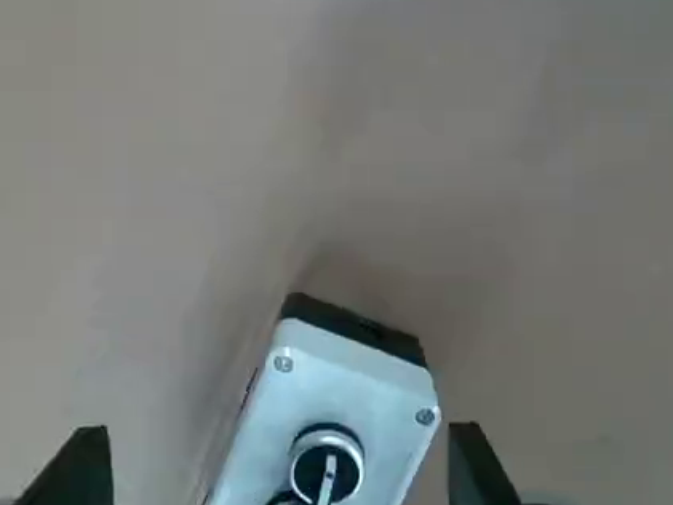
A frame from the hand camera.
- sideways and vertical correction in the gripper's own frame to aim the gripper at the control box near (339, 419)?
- Right: 16 millimeters, then down: 31 millimeters
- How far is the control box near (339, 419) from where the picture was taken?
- 233 millimeters
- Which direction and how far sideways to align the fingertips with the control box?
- Right: 16 millimeters
